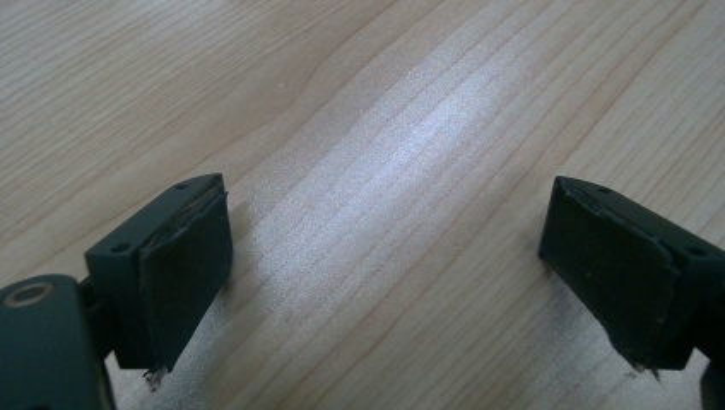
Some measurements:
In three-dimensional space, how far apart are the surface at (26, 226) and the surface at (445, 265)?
116 mm

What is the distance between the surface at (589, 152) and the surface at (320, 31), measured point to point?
94 mm

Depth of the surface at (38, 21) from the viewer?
122 mm

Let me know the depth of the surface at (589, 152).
114 mm

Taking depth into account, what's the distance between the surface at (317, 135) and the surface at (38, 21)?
102 mm

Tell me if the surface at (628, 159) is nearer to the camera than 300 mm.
yes

